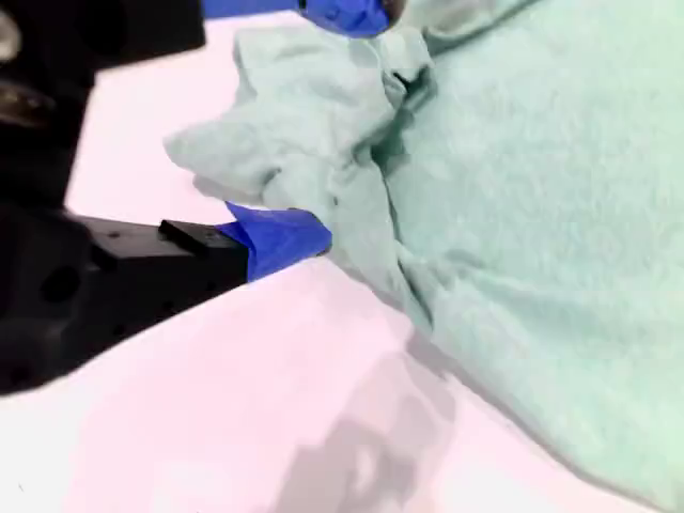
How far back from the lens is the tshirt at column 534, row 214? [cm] Roughly 14 cm.
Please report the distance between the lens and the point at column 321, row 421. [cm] Depth: 16 cm.
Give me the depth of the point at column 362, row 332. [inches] The depth is 7 in.
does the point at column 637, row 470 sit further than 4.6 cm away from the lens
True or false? true
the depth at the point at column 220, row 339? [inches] Maybe 8 in.
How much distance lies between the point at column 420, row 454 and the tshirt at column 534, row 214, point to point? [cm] Best guess: 9 cm.
